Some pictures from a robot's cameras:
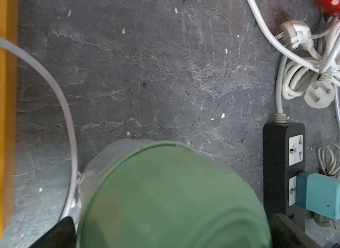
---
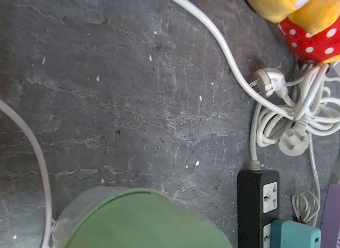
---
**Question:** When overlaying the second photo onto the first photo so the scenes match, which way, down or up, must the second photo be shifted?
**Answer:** Up

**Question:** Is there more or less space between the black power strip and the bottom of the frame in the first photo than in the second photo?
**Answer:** More

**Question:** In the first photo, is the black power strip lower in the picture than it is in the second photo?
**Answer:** No

